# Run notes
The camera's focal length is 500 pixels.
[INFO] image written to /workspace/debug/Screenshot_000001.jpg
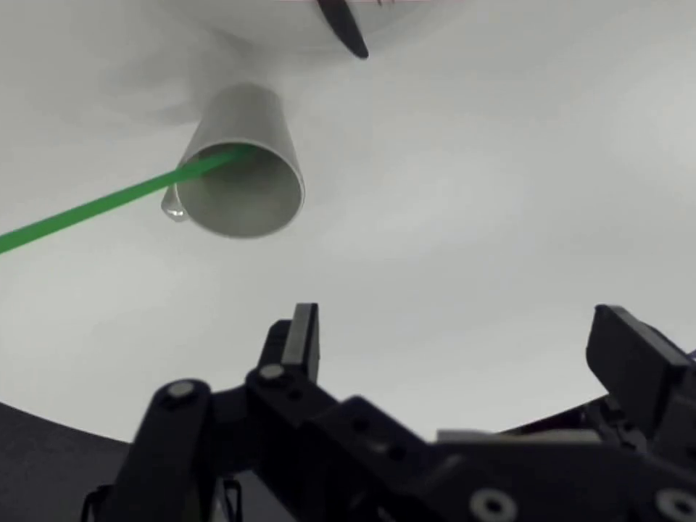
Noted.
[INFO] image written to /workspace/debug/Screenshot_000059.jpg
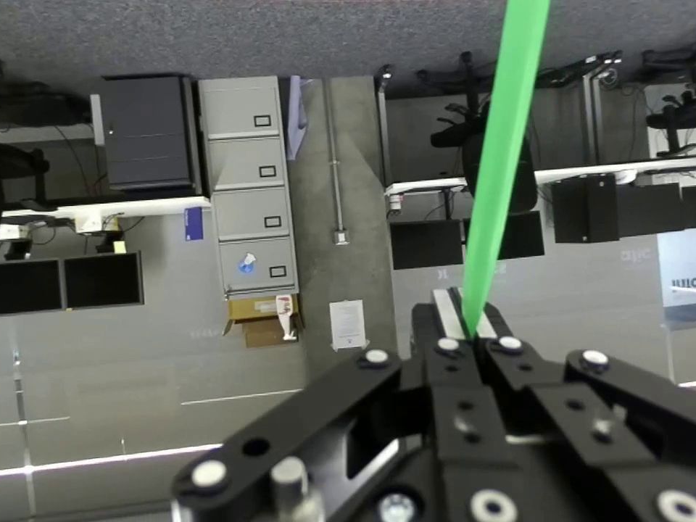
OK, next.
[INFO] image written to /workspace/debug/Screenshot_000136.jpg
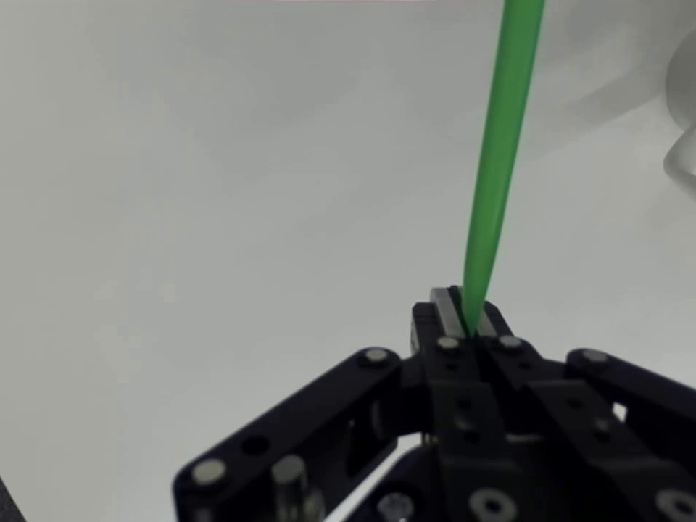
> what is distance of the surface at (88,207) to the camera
approx. 27.5 centimetres
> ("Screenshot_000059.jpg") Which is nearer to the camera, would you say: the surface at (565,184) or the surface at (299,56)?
the surface at (299,56)
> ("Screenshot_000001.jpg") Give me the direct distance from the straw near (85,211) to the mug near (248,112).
approx. 14.1 centimetres
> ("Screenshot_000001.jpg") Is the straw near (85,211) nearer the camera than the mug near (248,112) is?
yes
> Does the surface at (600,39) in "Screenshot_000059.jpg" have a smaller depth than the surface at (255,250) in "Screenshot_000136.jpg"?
no
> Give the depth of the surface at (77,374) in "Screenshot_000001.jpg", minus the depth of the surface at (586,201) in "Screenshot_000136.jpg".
40.7 centimetres
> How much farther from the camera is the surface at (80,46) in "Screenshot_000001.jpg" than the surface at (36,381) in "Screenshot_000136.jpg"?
5.5 centimetres
